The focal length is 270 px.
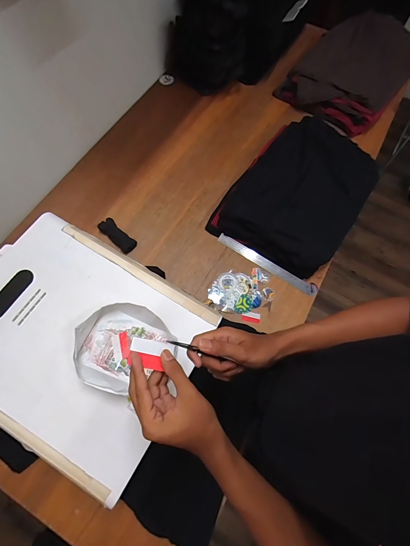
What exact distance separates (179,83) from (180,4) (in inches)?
9.16

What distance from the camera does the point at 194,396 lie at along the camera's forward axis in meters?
0.337

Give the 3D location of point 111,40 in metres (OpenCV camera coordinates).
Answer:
(-0.293, -0.732, 0.844)

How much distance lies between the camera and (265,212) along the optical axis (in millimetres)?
802

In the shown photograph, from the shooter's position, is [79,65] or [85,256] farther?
[79,65]

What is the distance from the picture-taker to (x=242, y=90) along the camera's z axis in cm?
107.3

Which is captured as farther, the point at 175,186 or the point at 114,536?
the point at 175,186

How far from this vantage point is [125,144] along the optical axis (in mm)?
968

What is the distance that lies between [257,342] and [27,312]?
0.492 meters

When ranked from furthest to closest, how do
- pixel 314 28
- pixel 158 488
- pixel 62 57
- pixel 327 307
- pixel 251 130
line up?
pixel 327 307
pixel 314 28
pixel 251 130
pixel 62 57
pixel 158 488

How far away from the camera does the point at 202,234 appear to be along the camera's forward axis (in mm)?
845

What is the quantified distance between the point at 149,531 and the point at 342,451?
1.505 feet

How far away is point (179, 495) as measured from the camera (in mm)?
569

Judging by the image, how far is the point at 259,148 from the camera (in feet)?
3.083

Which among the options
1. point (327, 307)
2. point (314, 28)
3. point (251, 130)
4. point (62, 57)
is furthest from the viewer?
point (327, 307)

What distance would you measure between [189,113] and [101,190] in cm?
46.0

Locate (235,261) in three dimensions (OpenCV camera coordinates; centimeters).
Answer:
(9.4, -3.6, 81.7)

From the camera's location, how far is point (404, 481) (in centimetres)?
34.7

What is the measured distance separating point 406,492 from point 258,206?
680 millimetres

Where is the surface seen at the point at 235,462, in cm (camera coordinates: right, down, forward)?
(3.7, 23.0, 32.6)

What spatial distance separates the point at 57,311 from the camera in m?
0.580

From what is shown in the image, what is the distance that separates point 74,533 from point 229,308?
604mm
